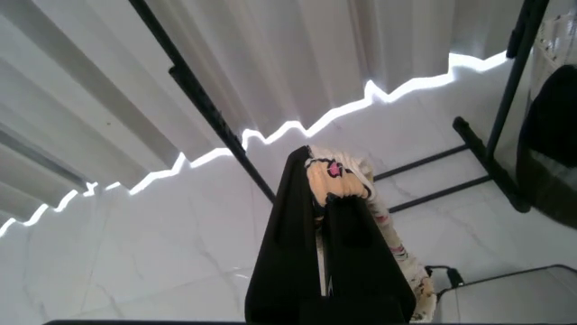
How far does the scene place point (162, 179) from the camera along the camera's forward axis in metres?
1.381

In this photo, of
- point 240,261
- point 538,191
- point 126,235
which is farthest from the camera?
point 126,235

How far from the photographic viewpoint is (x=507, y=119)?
2.906 feet

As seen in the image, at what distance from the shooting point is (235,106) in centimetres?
121.4

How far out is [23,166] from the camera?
1.295 metres

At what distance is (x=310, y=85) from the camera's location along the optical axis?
116.4cm

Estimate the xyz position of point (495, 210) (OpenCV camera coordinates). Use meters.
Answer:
(0.651, 0.143, 0.903)

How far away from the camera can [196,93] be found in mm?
572

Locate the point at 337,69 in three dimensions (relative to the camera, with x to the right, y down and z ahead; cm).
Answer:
(20.1, -36.8, 113.7)

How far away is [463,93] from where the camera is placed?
1.169 metres

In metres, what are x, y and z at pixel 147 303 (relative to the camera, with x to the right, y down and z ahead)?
(-0.505, 0.507, 1.066)

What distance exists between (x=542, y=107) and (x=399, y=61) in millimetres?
626

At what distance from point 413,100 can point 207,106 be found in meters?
0.950

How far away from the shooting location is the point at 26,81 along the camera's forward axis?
93.5cm

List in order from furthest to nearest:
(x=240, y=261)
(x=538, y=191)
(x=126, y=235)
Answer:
(x=126, y=235)
(x=240, y=261)
(x=538, y=191)

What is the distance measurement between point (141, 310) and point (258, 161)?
0.717 m

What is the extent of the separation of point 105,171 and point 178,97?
526 millimetres

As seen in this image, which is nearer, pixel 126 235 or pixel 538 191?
pixel 538 191

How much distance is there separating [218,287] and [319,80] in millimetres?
855

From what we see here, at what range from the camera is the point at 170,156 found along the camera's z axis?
1349 mm

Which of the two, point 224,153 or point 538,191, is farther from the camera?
point 224,153

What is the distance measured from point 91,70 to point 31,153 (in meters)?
0.598

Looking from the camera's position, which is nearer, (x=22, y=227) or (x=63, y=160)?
(x=63, y=160)
